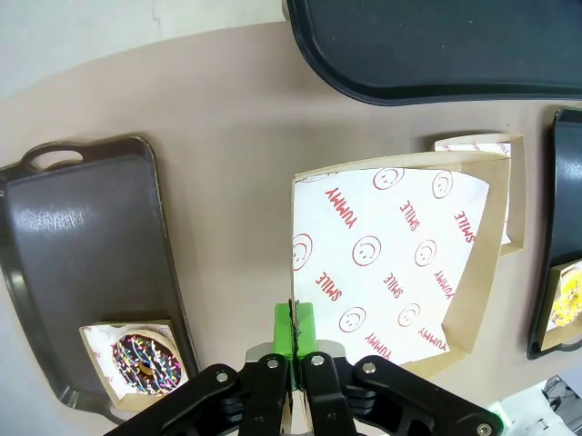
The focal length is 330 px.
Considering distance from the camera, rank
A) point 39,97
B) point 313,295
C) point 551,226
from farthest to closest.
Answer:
point 551,226
point 39,97
point 313,295

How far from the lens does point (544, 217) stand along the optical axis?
1.195ft

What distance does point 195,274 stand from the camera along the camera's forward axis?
1.206 feet

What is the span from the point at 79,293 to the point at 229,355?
0.712 feet

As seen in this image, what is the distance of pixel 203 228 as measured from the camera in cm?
35.5

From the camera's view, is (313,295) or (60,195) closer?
(313,295)

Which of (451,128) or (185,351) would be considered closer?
(451,128)

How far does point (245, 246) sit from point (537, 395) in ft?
2.65

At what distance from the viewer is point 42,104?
313mm

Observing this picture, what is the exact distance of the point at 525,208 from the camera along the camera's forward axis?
347 mm

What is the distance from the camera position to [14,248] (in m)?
0.35

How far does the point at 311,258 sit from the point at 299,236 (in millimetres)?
14

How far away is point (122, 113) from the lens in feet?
1.06

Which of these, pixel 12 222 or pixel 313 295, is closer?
pixel 313 295

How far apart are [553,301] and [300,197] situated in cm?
44.5

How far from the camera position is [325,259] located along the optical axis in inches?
6.32

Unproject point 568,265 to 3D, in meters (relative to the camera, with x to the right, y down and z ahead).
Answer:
(0.401, 0.063, 0.350)

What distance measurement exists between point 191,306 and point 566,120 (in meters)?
0.56

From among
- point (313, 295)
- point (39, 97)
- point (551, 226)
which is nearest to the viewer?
point (313, 295)

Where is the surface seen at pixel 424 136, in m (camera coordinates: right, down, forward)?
(0.148, -0.095, 0.337)

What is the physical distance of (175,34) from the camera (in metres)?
0.32

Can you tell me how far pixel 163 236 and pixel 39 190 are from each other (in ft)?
0.62

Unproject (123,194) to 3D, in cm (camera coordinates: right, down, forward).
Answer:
(-19.0, -3.1, 34.1)
